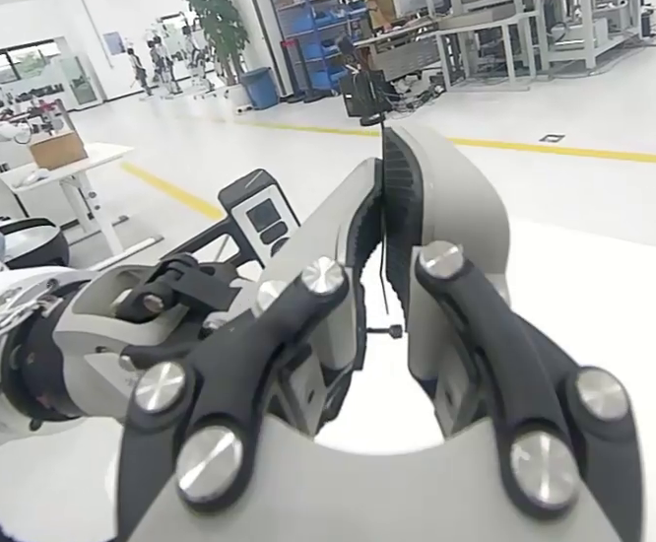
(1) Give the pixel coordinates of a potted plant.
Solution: (217, 23)
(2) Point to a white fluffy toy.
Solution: can't see any white fluffy toy
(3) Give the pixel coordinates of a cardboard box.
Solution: (58, 150)
